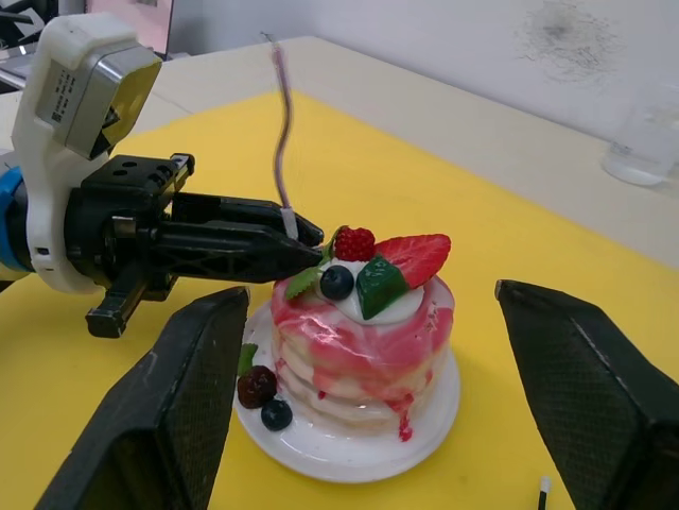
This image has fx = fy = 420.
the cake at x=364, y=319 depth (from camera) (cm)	17
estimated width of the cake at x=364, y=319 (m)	0.07
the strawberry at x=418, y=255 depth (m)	0.18
